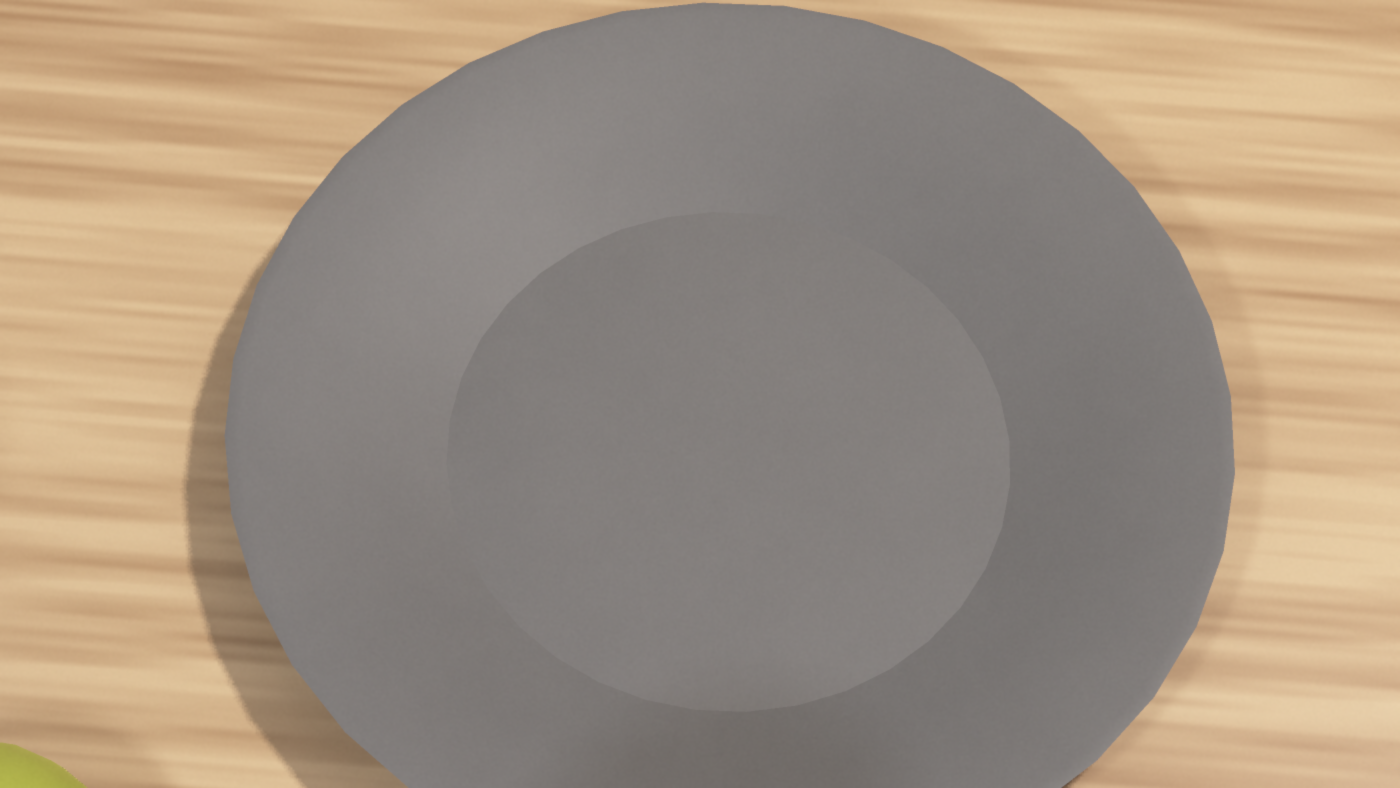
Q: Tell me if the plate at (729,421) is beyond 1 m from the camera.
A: no
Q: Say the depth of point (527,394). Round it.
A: Depth: 0.69 m.
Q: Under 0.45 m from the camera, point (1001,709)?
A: no
